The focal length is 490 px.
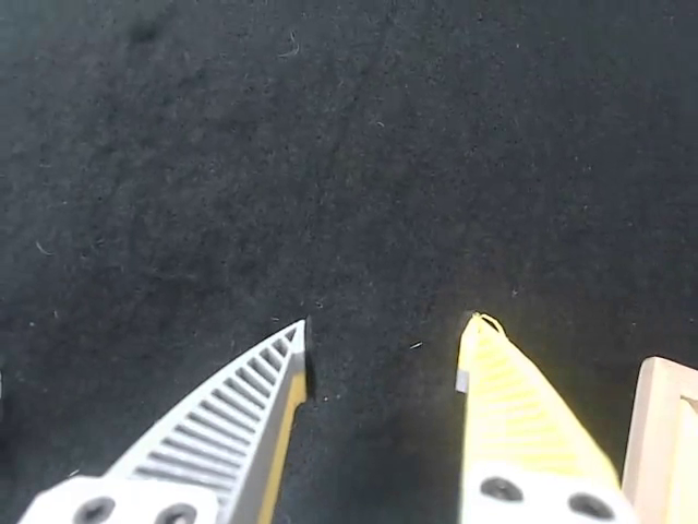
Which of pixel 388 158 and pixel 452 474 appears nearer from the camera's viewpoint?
pixel 452 474

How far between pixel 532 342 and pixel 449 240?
4.3 centimetres

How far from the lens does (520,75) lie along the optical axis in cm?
19.8

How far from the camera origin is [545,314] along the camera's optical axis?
164 millimetres

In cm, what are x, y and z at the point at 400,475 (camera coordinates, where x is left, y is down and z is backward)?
(-1.9, 6.5, -14.7)

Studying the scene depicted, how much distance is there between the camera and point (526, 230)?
17.4 cm

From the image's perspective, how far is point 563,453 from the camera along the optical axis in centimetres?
8.4

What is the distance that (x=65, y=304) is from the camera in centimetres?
16.2

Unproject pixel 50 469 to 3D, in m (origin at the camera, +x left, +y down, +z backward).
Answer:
(0.084, 0.063, -0.145)

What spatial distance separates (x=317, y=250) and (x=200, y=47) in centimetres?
9.9

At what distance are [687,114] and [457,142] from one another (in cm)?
9.4

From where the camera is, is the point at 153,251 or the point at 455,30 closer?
the point at 153,251

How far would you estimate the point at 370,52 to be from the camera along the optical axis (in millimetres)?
201

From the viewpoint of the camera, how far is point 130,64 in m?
0.195

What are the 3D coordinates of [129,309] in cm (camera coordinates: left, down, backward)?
(6.8, 1.8, -16.2)

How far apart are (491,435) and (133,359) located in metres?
0.112

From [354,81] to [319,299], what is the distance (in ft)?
0.294

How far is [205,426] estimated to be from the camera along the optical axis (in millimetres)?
92

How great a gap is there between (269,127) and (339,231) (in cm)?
5.0

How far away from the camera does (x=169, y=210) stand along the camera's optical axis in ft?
0.571

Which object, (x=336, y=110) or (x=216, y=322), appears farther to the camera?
(x=336, y=110)
